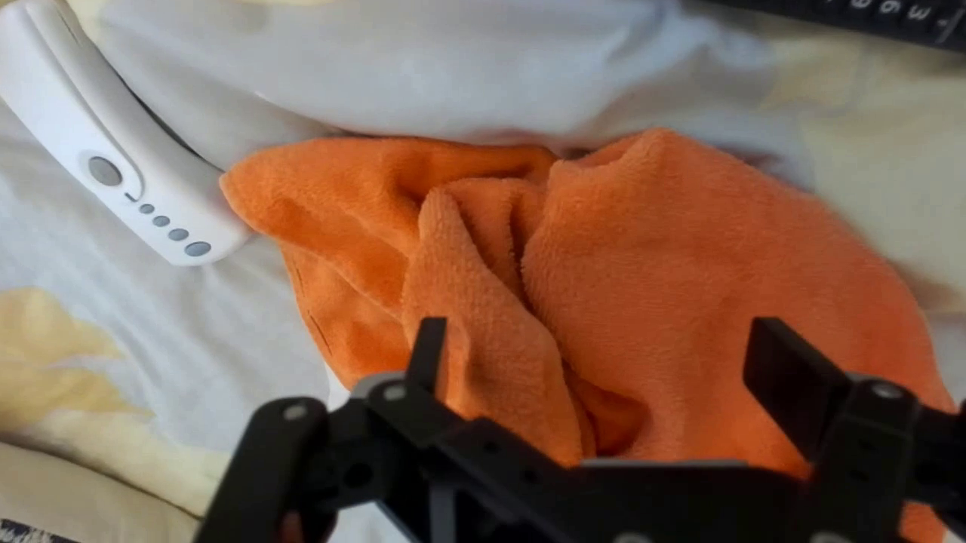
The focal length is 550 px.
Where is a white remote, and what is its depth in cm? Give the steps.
Position in the image: (113, 136)
Opposite edges: (70, 173), (143, 106)
Size in pixels = √((143 - 70)² + (173 - 106)²) = 99 px
True size ≈ 4.6 cm
Distance = focal length × true size / size in pixels = 550 × 4.6 / 99 = 25.6 cm
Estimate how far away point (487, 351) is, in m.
0.16
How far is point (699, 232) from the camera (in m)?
0.21
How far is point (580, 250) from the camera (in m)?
0.20
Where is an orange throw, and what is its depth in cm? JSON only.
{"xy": [678, 249], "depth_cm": 21.3}
